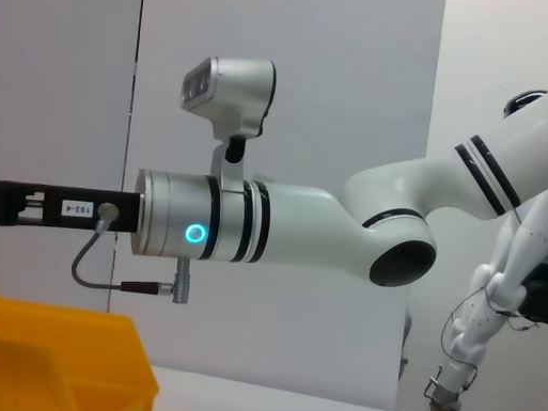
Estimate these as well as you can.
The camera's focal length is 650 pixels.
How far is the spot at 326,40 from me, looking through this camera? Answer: The range from the camera to the spot at 326,40 is 84.2 cm.
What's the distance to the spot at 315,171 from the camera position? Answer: In camera coordinates, the spot at 315,171 has a depth of 84.2 cm.
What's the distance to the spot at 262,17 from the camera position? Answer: As far as I can tell, the spot at 262,17 is 86.0 cm from the camera.
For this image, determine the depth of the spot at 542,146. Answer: The distance from the camera to the spot at 542,146 is 63.7 cm.
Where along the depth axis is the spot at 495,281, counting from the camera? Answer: The camera sees the spot at 495,281 at a depth of 191.0 cm.
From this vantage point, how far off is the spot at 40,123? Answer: The spot at 40,123 has a depth from the camera of 86.0 cm.
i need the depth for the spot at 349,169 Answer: In this image, the depth of the spot at 349,169 is roughly 83.4 cm.
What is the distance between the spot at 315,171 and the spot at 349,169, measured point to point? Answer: The distance of the spot at 315,171 from the spot at 349,169 is about 4.4 cm.
